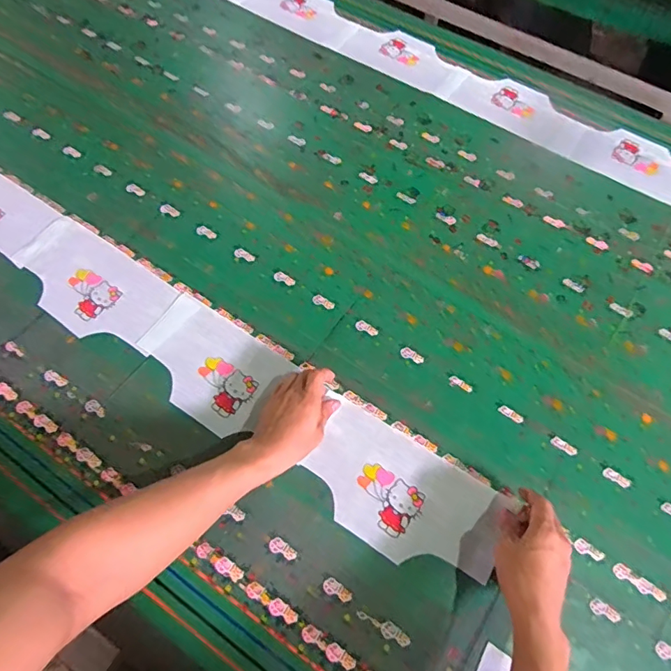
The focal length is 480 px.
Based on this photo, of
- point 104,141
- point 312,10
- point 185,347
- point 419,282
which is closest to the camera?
point 185,347

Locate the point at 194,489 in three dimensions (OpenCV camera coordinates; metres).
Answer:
(-0.141, 0.155, 0.477)

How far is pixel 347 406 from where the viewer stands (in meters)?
0.625

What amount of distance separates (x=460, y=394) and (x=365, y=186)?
0.399 metres

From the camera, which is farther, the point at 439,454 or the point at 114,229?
the point at 114,229

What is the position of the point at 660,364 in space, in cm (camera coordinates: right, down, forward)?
(46.6, 4.2, 67.5)

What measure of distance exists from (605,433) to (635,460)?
4.7cm

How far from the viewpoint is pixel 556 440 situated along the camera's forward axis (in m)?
0.621

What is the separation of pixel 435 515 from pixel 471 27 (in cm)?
102.8

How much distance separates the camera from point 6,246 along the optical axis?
0.745m

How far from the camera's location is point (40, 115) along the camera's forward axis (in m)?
0.882

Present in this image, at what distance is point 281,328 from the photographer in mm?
687

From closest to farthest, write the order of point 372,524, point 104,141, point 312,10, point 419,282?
point 372,524, point 419,282, point 104,141, point 312,10

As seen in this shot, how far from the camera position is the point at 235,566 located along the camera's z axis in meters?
0.545

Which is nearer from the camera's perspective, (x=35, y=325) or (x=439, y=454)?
(x=439, y=454)

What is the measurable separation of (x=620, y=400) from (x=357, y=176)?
0.544 m

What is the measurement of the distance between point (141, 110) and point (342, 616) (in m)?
0.920

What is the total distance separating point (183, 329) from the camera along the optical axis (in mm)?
680

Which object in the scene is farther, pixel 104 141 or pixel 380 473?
pixel 104 141

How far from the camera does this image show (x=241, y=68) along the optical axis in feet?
3.167

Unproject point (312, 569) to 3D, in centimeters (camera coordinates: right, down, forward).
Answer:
(-2.7, 27.0, 54.5)

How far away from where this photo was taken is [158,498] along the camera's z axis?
0.456m

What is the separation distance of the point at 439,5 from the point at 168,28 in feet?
1.943
